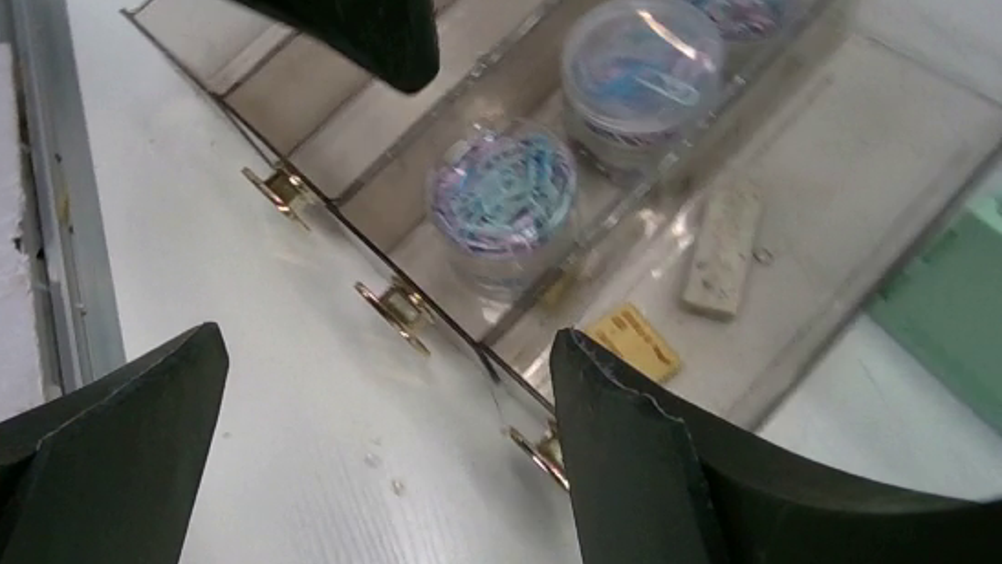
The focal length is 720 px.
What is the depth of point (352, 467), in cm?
29.7
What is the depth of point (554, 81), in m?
0.329
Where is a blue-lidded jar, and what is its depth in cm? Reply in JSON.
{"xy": [645, 54], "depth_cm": 27.5}
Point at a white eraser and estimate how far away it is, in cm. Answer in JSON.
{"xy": [722, 251], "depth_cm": 28.0}
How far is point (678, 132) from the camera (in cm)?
26.0
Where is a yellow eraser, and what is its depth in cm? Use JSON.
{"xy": [625, 334], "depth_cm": 27.6}
